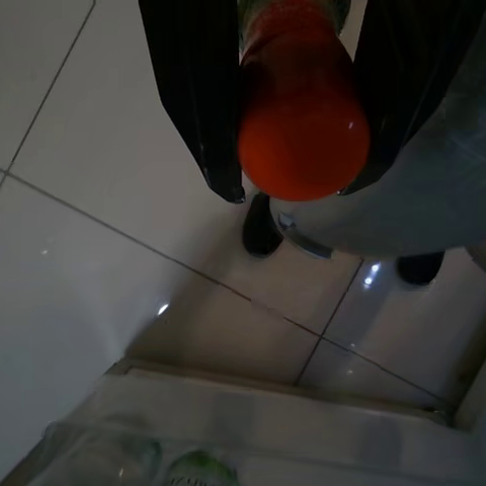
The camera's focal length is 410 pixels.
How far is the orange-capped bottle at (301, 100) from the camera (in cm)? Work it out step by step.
Actual size: about 2.1 cm
Edges: (241, 100), (357, 100)
Apparent size = 357 - 241 = 116 px
Distance from the camera = focal length * actual size / apparent size = 410 * 2.1 / 116 = 7.4 cm
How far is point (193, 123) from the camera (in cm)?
7.3
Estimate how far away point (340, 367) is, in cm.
59.6
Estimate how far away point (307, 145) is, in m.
0.073
